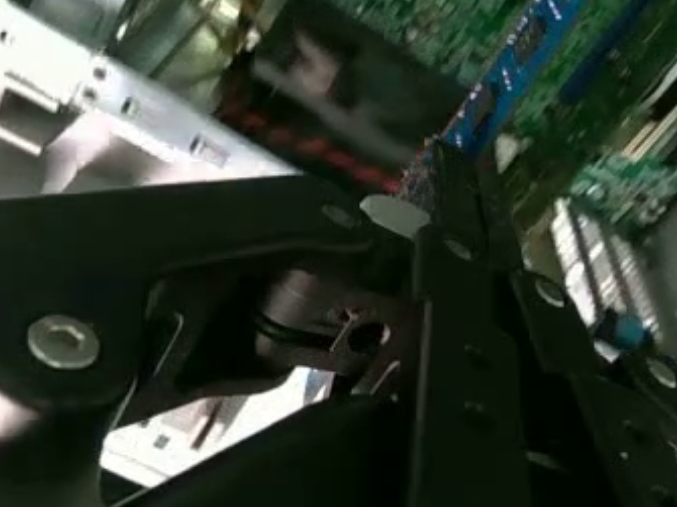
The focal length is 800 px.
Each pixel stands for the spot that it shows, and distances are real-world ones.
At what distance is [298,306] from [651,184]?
0.333 meters

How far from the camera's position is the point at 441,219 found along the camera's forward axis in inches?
5.34

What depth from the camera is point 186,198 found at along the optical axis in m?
0.105

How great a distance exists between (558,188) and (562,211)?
2.70 inches

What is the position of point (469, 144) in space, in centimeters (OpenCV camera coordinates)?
(2.8, -2.3, 17.0)

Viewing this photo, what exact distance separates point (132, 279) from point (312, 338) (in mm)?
35

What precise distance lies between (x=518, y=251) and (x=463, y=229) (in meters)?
0.011

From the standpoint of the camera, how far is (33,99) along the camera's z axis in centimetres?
40.2

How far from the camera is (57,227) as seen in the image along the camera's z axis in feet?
0.296

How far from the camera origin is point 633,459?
8.9cm

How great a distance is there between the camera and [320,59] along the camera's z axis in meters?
0.290

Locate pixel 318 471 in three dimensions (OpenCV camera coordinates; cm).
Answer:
(-0.2, 2.2, 7.9)

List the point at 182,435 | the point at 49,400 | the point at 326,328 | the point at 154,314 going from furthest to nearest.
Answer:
the point at 182,435, the point at 326,328, the point at 154,314, the point at 49,400

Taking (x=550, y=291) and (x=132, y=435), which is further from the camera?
(x=132, y=435)

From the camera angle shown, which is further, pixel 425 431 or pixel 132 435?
pixel 132 435

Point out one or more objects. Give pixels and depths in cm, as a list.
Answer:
- blue-green strip [542,15]: 17.0 cm

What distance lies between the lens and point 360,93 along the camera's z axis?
0.273 m

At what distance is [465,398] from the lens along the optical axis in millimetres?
87
